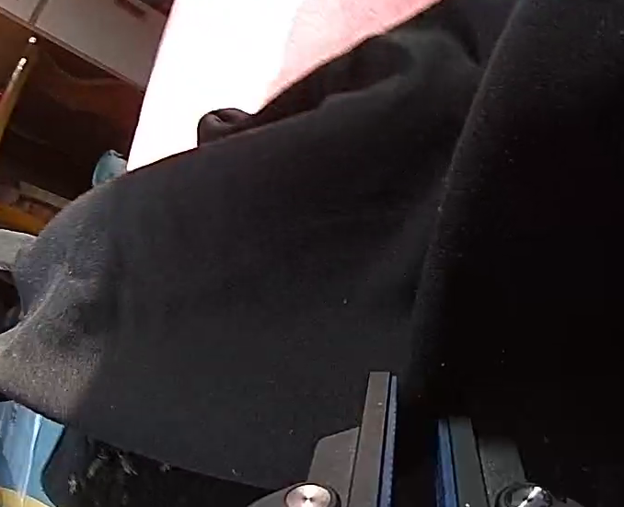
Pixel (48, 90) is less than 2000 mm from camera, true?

yes

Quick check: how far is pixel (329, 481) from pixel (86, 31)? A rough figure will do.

1823 mm

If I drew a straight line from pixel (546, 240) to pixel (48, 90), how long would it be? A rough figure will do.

1785 mm

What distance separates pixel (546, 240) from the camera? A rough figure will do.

106 mm

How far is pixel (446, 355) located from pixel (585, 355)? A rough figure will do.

38 mm

